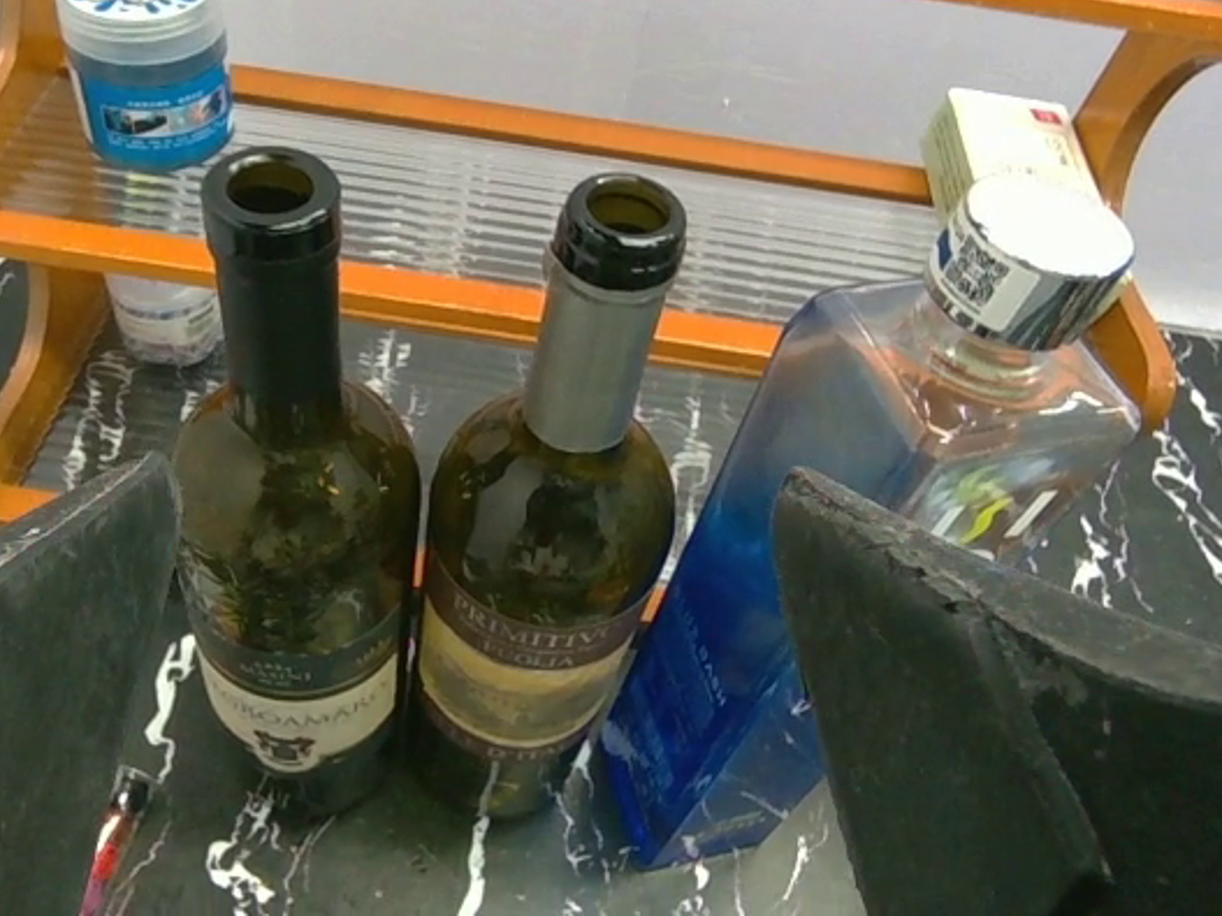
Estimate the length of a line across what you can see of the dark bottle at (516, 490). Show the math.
True size: about 6.8 cm
Edges: (432, 482), (672, 506)
Apparent size = sqrt((672 - 432)^2 + (506 - 482)^2) = 241 px
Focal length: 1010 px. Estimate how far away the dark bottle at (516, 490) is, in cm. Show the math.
Depth = focal length * true size / apparent size = 1010 * 6.8 / 241 = 28.5 cm
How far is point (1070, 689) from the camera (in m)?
0.07
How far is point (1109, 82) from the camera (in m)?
0.42
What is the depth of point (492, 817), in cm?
40.9
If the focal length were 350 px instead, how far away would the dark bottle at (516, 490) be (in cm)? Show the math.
Depth = focal length * true size / apparent size = 350 * 6.8 / 241 = 9.9 cm
